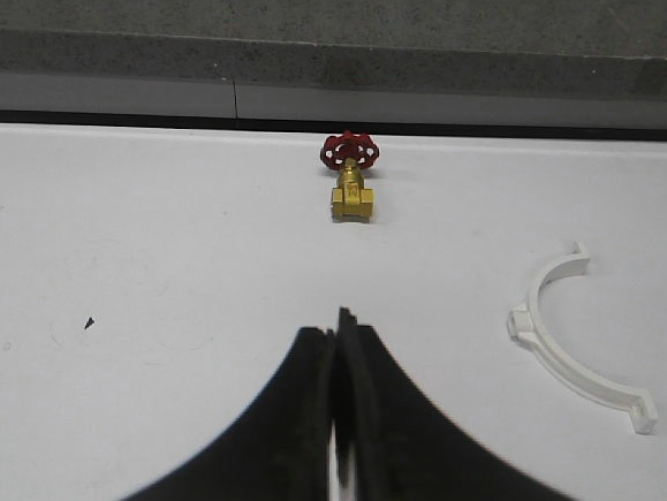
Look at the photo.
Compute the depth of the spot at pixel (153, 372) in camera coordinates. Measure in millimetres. 375
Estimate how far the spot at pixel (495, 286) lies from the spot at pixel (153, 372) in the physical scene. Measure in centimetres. 25.7
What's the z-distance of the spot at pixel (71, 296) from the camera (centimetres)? 41.1
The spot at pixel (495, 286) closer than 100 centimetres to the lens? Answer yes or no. yes
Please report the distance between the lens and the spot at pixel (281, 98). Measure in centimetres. 53.6
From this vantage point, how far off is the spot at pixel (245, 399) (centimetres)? 36.6
